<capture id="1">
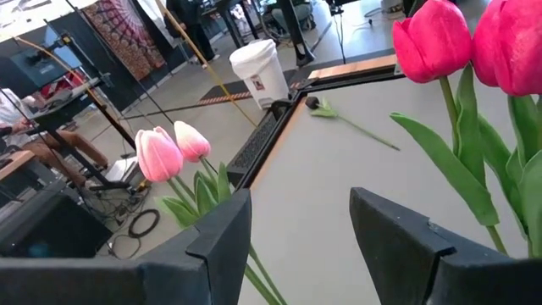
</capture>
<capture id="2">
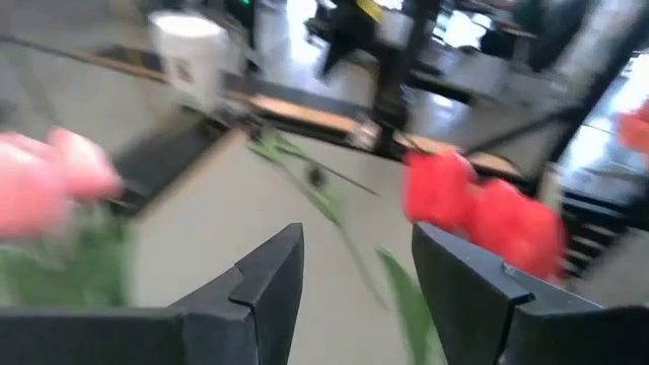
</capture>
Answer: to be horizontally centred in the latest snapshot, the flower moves right.
